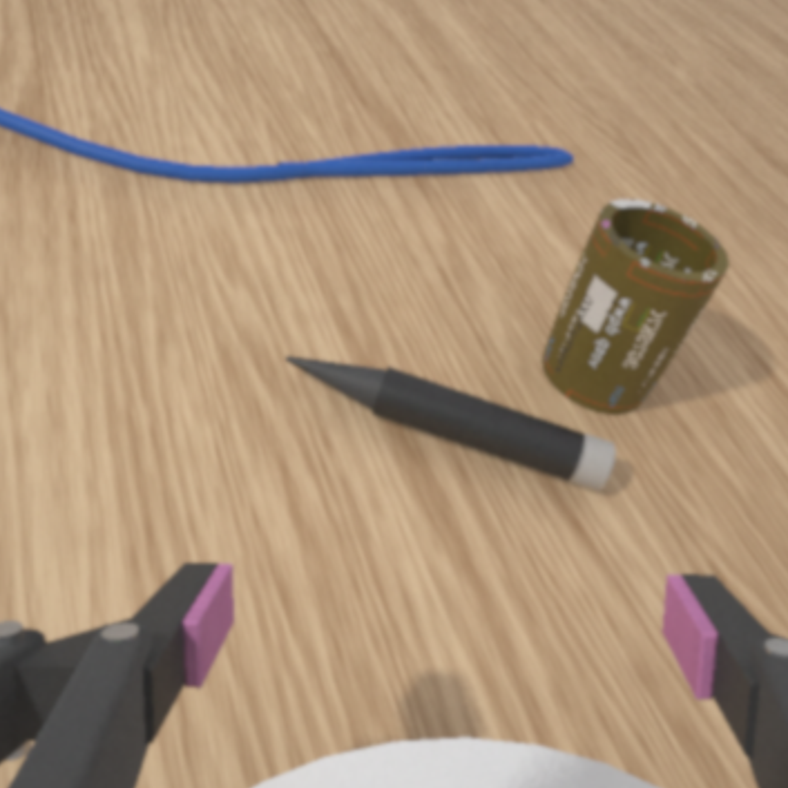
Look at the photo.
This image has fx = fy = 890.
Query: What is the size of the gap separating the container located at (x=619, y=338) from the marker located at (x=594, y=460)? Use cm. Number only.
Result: 2.6
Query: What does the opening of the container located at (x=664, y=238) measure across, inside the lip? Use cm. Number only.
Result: 3.7
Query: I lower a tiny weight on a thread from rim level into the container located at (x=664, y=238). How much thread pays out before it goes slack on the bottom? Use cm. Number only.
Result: 6.0
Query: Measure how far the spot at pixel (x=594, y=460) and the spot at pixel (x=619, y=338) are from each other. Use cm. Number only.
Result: 4.4
